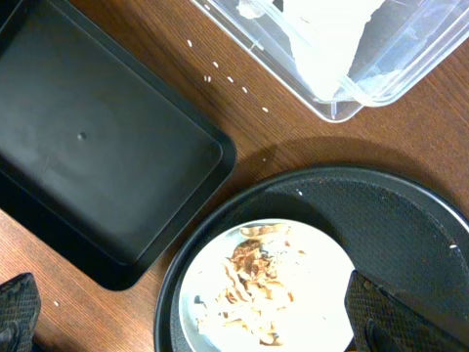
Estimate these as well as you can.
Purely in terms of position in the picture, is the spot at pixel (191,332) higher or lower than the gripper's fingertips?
lower

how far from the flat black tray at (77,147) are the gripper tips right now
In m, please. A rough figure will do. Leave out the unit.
0.27

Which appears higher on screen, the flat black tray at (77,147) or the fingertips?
the flat black tray at (77,147)

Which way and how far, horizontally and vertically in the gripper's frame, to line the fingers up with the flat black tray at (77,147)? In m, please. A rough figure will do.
left: 0.12, then down: 0.04

